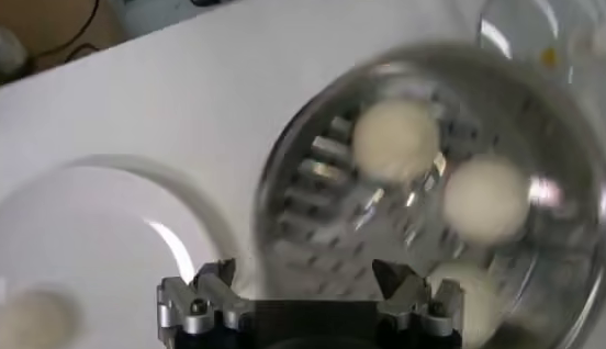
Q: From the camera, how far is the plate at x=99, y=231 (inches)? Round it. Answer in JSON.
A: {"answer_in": 16}
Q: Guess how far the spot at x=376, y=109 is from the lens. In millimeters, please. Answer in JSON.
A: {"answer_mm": 326}
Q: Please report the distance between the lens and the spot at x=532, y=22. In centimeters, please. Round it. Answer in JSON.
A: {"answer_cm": 54}
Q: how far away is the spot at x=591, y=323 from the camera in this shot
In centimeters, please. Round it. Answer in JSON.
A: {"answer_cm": 30}
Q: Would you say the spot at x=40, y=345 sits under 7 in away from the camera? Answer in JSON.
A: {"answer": false}
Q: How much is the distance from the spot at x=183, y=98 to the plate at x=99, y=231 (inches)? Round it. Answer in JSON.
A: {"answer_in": 8}
